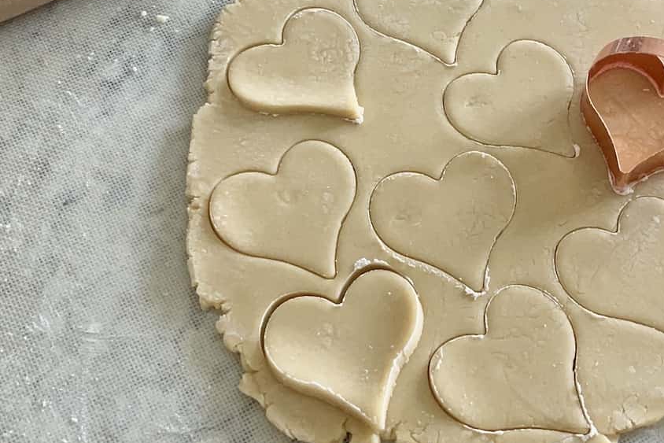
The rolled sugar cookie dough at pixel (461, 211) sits 67.5 cm from the camera.
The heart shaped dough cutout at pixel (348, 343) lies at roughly 64.3 cm from the camera.
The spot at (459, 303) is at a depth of 65.5 cm.
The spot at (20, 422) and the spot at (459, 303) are 21.9 cm apart.
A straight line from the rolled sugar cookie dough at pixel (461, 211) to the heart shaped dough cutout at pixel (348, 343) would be 8.9 cm long.
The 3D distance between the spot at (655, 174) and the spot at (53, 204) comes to 31.3 cm.
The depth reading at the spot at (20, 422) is 63.8 cm.
